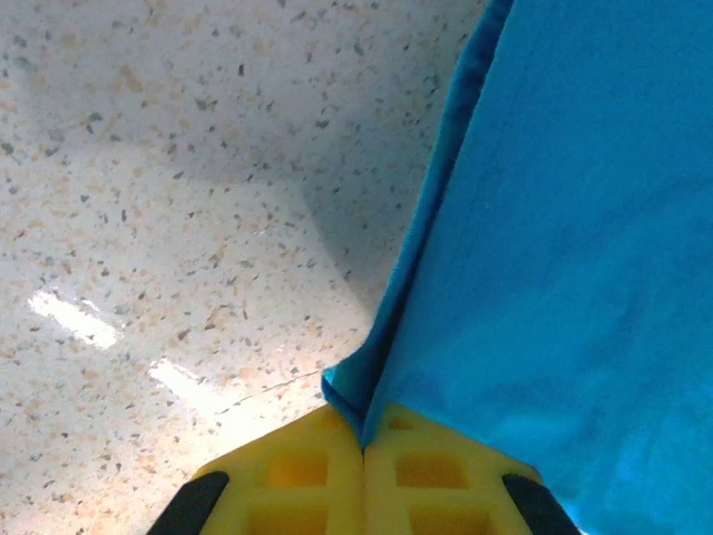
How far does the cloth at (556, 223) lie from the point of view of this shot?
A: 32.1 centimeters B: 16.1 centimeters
B
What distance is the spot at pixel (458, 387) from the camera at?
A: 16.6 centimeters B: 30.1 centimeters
A
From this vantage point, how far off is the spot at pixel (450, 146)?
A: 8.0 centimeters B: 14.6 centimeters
B
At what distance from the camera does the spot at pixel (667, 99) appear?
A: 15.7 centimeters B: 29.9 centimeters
A
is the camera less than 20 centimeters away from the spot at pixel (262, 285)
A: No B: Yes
B
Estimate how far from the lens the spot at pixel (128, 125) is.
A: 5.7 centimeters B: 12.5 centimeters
B
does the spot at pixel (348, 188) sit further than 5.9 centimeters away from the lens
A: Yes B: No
A
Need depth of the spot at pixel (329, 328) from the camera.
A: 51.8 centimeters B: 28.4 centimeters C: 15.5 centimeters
C
